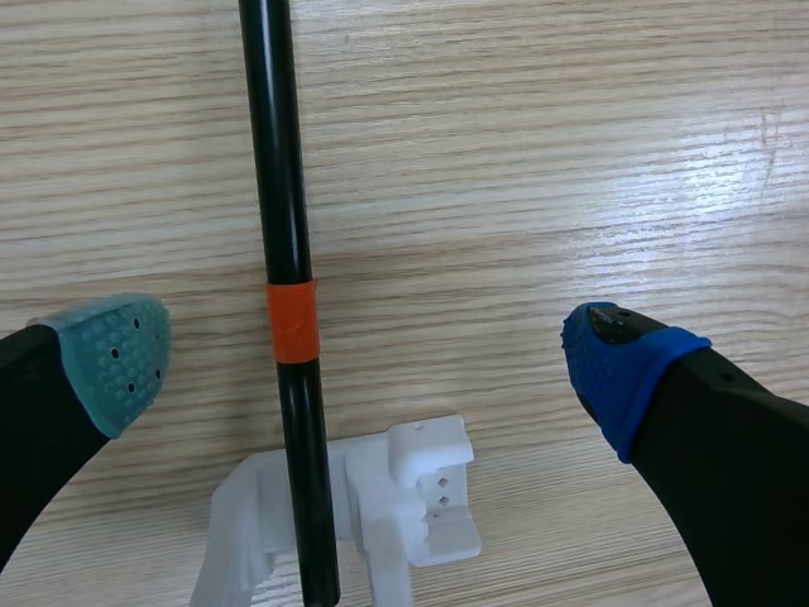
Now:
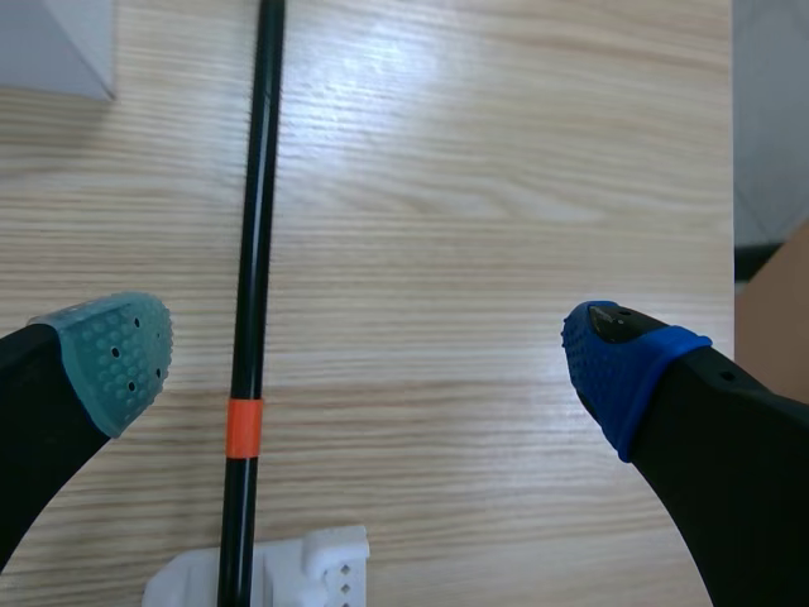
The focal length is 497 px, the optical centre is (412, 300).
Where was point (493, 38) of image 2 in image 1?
out of view
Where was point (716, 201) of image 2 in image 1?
out of view
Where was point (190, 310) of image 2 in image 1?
[194, 155]
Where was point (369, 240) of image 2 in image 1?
[446, 18]
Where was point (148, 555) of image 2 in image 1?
[210, 460]
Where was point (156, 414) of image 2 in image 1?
[182, 302]
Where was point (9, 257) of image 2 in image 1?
out of view
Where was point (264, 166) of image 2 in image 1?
out of view
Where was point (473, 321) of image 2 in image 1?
[605, 139]
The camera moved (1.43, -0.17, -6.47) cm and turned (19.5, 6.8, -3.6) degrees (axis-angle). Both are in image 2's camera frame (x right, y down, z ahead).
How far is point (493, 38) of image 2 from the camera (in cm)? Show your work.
Match in image 1: out of view, so can't triangulate
Depth ≈ 23.7 cm
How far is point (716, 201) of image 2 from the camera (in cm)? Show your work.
Match in image 1: out of view, so can't triangulate
Depth ≈ 27.5 cm
